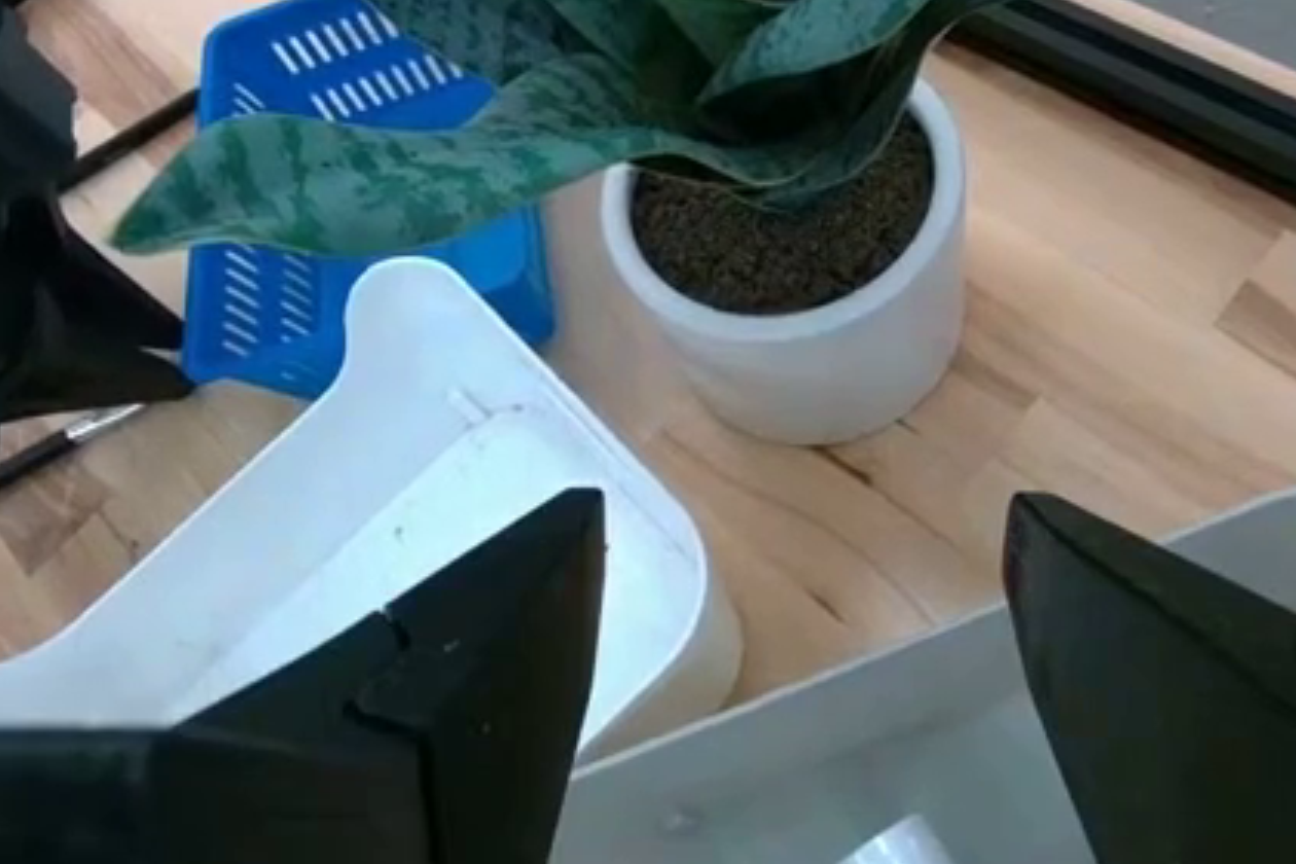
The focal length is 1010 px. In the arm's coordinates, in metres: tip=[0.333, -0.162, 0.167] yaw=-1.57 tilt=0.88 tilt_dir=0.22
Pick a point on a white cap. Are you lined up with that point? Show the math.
White cap: pixel (914, 862)
Going straight down, the gripper lands at: (918, 741)
Error right in the image ≈ -0.002 m
Error up in the image ≈ -0.028 m
Image right, in the arm's axes = (cos(yaw), sin(yaw)) = (cos(-1.57), sin(-1.57)) = (0.001, -1.000)
Image up, in the arm's axes = (-sin(yaw), cos(yaw)) = (1.000, 0.001)
Move = error right · image right + error up · image up = -0.002 · (0.001, -1.000) + (-0.028) · (1.000, 0.001) = (-0.028, 0.002) m
New position = tip + move = (0.333, -0.162) + (-0.028, 0.002) = (0.305, -0.160) m
Distance to move = √((-0.028)² + 0.002²) = 0.028 m
Lined up (within 0.02 m)? 0.028 ≥ 0.02, so no
